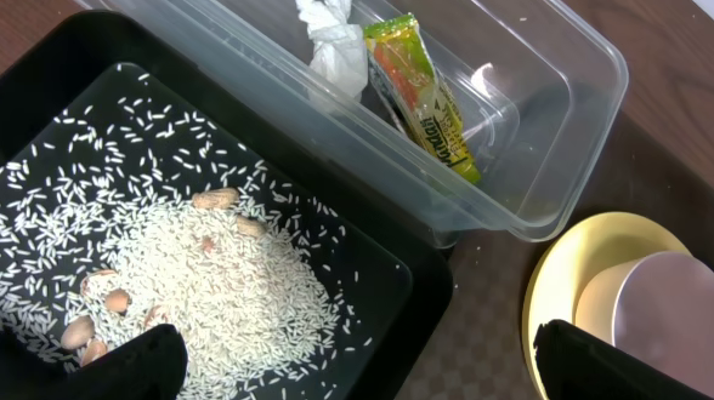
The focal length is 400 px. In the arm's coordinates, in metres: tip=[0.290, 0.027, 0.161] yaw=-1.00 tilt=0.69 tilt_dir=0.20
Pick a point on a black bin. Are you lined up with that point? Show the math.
Black bin: at (39, 95)
Where the gripper would land if lowered straight down: (280, 301)
Gap right in the picture ≈ -0.142 m
Gap up in the picture ≈ 0.115 m
Picture right, in the arm's axes = (cos(yaw), sin(yaw)) = (cos(-1.00), sin(-1.00)) = (0.540, -0.841)
Picture up, in the arm's axes = (-sin(yaw), cos(yaw)) = (0.841, 0.540)
Move = gap right × picture right + gap up × picture up = -0.142 × (0.540, -0.841) + 0.115 × (0.841, 0.540) = (0.020, 0.182) m
New position = tip + move = (0.290, 0.027) + (0.020, 0.182) = (0.310, 0.209) m
Length of the move = √(0.020² + 0.182²) = 0.183 m
Lined up (within 0.02 m)? 0.183 ≥ 0.02, so no
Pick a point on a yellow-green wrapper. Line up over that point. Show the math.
Yellow-green wrapper: at (421, 95)
Where the gripper would land if lowered straight down: (280, 301)
Gap right in the picture ≈ 0.089 m
Gap up in the picture ≈ 0.142 m
Picture right, in the arm's axes = (cos(yaw), sin(yaw)) = (cos(-1.00), sin(-1.00)) = (0.540, -0.841)
Picture up, in the arm's axes = (-sin(yaw), cos(yaw)) = (0.841, 0.540)
Move = gap right × picture right + gap up × picture up = 0.089 × (0.540, -0.841) + 0.142 × (0.841, 0.540) = (0.167, 0.002) m
New position = tip + move = (0.290, 0.027) + (0.167, 0.002) = (0.457, 0.029) m
Length of the move = √(0.167² + 0.002²) = 0.167 m
Lined up before moving (within 0.02 m)? 0.167 ≥ 0.02, so no
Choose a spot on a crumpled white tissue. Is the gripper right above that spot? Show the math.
Crumpled white tissue: at (329, 40)
Where the gripper would land if lowered straight down: (280, 301)
Gap right in the picture ≈ 0.020 m
Gap up in the picture ≈ 0.167 m
Picture right, in the arm's axes = (cos(yaw), sin(yaw)) = (cos(-1.00), sin(-1.00)) = (0.540, -0.841)
Picture up, in the arm's axes = (-sin(yaw), cos(yaw)) = (0.841, 0.540)
Move = gap right × picture right + gap up × picture up = 0.020 × (0.540, -0.841) + 0.167 × (0.841, 0.540) = (0.151, 0.073) m
New position = tip + move = (0.290, 0.027) + (0.151, 0.073) = (0.441, 0.100) m
Length of the move = √(0.151² + 0.073²) = 0.168 m
Lined up (within 0.02 m)? 0.168 ≥ 0.02, so no
